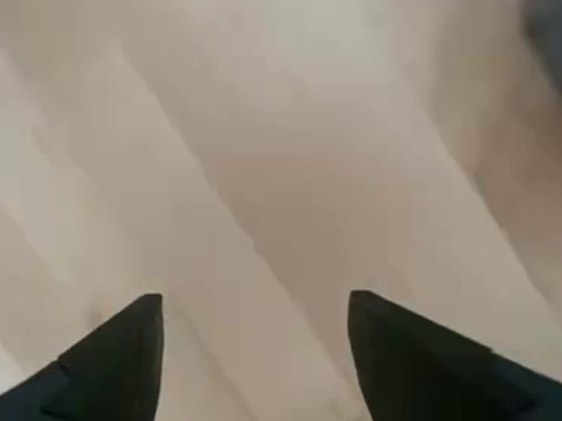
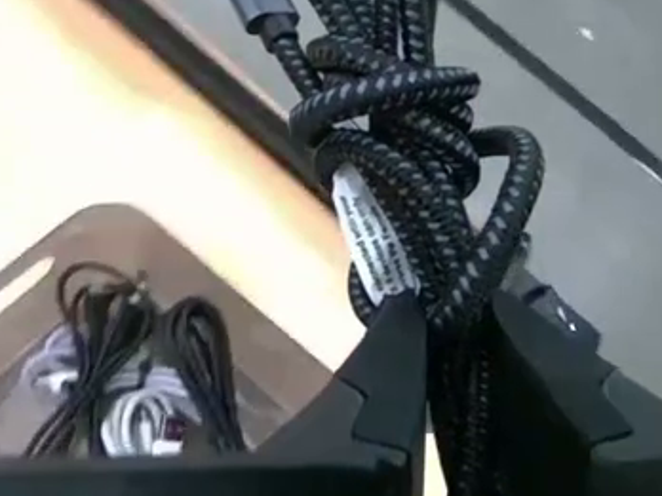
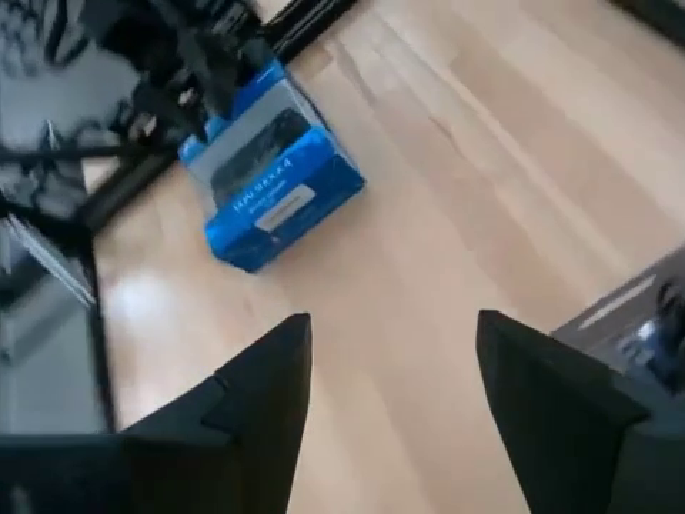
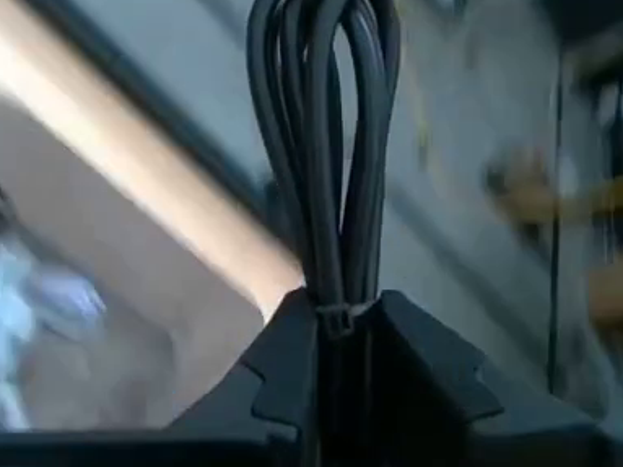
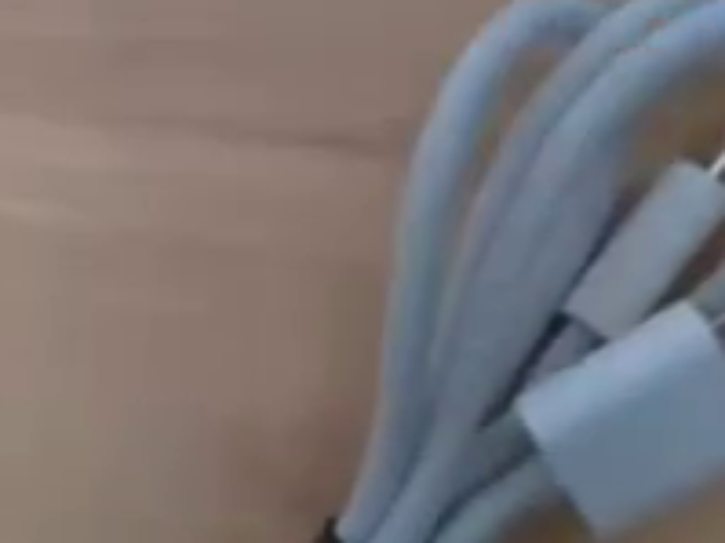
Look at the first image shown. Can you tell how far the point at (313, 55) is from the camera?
219 mm
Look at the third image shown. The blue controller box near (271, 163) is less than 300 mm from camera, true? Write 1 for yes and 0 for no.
0
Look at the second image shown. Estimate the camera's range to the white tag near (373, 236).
115 mm
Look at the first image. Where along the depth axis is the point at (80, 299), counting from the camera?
238 mm
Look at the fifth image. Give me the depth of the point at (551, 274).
97 mm
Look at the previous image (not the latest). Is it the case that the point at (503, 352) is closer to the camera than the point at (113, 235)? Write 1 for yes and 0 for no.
0
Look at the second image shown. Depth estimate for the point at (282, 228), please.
412 mm
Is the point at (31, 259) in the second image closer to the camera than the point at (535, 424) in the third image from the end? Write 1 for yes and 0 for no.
0
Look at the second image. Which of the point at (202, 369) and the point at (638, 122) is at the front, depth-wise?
The point at (202, 369)
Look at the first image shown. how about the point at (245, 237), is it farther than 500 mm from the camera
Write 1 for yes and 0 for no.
0
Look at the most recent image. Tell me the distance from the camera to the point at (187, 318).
111 mm
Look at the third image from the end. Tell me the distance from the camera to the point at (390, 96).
529 mm
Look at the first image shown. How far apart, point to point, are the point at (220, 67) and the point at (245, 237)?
77 mm
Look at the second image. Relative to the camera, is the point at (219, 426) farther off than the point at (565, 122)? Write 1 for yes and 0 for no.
0
